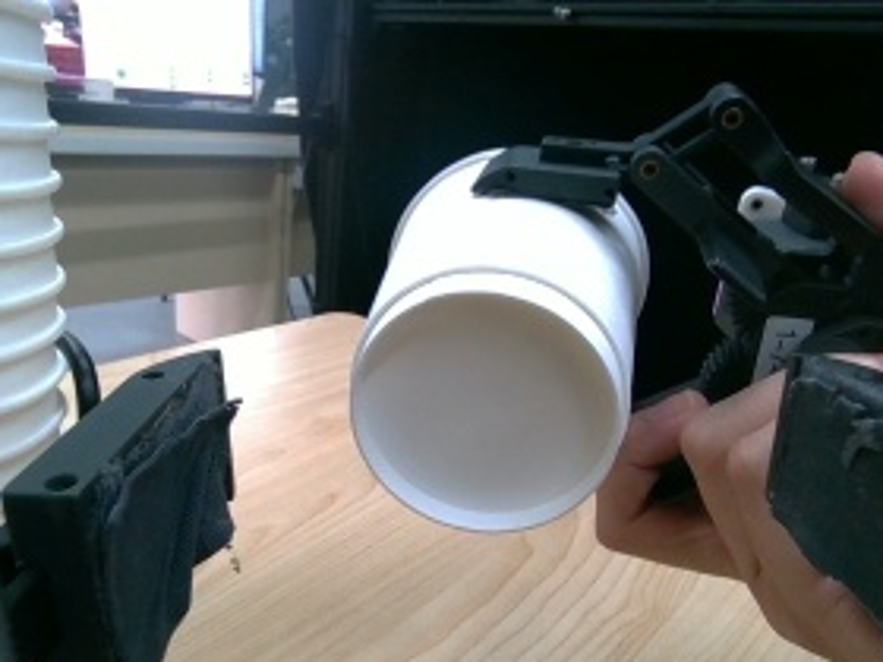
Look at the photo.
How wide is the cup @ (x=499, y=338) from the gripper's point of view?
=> 0.056 m
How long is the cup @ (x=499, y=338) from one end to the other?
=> 0.084 m
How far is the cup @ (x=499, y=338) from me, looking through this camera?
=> 0.137 m
